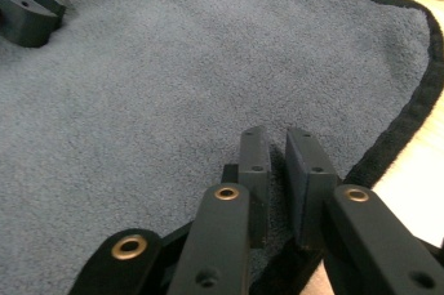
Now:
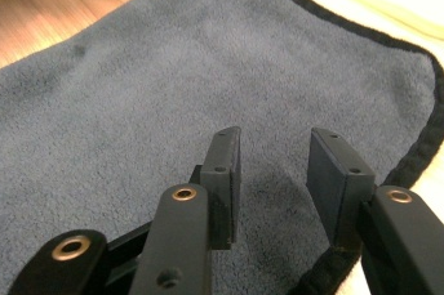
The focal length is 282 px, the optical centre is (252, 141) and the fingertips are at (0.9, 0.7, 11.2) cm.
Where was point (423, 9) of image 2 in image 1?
out of view
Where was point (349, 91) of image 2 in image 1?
[338, 52]
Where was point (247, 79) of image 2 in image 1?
[229, 42]
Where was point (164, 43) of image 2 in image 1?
[140, 7]
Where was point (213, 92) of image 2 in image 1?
[193, 56]
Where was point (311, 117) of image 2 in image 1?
[298, 81]
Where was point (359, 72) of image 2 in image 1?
[349, 32]
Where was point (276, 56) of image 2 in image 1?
[261, 17]
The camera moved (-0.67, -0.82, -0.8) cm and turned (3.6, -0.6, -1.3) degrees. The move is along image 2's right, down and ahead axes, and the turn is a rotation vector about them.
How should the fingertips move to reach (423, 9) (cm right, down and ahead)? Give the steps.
Same point in image 1: out of view, so can't triangulate
Estimated depth ≈ 17.4 cm
Right of the camera ≈ 10.7 cm
Down from the camera ≈ -8.3 cm
Offset = (right, down, depth) - fingertips = (10.7, -8.3, 17.4) - (0.9, 0.7, 11.2) = (9.8, -9.0, 6.2) cm
Is that point where the fingertips would close? no
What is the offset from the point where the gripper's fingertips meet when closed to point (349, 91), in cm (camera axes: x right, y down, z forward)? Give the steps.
Same point in image 1: (338, 52)
Lens distortion: small
With the camera's turn undone = (338, 52) rotated by (-3.6, 0.6, 1.3) degrees = (341, 73)
Parallax in y = 73 - 91 = -18 px
Pixels from centre = 73 - 141 = -68 px
Depth = (focal length * move down - pixels from centre * move ahead) / parallax = (282 * (-0.82) - (-68) * (-0.8)) / (-18) = (-231.24 - 54.4) / (-18) = -285.64 / (-18) = 15.9 cm
Right of the camera = (x - centre x) * depth / focal length = (349 - 252) * 15.9 / 282 = 5.5 cm
Down from the camera = (y - centre y) * depth / focal length = (91 - 141) * 15.9 / 282 = -2.8 cm
Offset = (right, down, depth) - fingertips = (5.5, -2.8, 15.9) - (0.9, 0.7, 11.2) = (4.6, -3.5, 4.7) cm
Is that point where the fingertips would close? no
